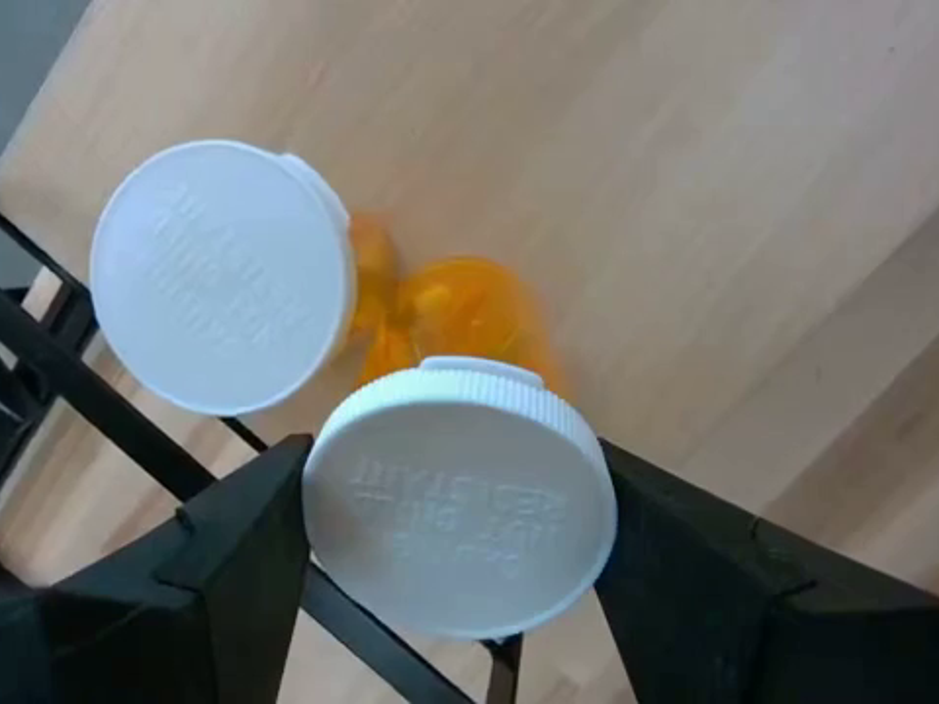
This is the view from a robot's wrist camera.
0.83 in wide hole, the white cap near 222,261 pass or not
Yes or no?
no

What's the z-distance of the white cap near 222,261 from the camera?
10 cm

